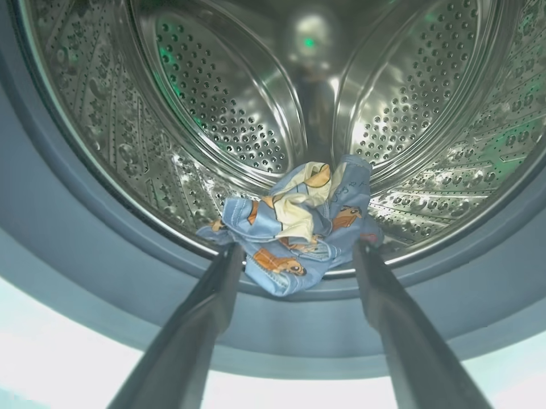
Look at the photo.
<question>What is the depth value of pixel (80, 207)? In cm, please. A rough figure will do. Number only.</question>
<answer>17</answer>
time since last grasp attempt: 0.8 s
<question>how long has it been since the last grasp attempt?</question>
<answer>0.8 s</answer>
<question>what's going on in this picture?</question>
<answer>a two-fingered gripper is at the opening of a washing machine's metal drum, with a crumpled blue patterned cloth lying inside.</answer>
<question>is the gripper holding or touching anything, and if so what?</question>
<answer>doesn't look like it's holding anything</answer>
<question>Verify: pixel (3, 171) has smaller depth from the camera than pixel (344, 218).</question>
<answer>yes</answer>
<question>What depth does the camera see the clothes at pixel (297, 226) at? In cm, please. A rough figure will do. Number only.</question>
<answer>25</answer>
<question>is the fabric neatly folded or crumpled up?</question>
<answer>it's crumpled up in a loose bundle.</answer>
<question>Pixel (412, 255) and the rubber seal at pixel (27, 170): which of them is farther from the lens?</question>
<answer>pixel (412, 255)</answer>
